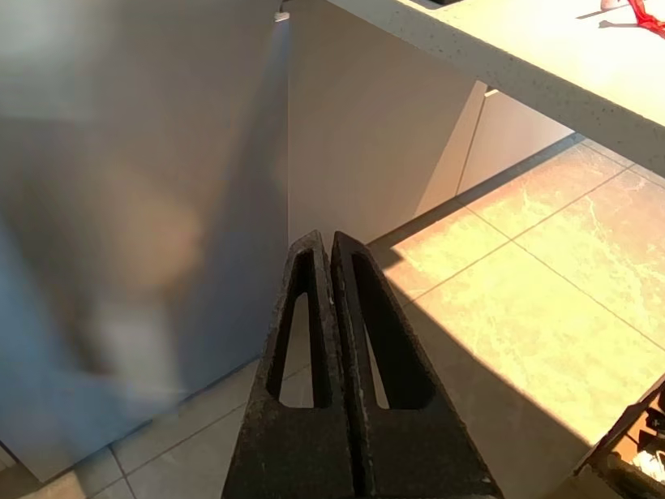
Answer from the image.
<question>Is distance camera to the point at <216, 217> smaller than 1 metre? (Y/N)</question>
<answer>Y</answer>
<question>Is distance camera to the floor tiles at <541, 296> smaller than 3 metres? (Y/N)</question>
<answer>Y</answer>
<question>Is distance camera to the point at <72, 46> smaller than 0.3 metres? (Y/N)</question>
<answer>N</answer>
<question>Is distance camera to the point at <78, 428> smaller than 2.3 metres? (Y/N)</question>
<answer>Y</answer>
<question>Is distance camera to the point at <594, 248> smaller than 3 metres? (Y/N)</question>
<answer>Y</answer>
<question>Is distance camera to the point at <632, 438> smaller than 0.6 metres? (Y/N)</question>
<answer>N</answer>
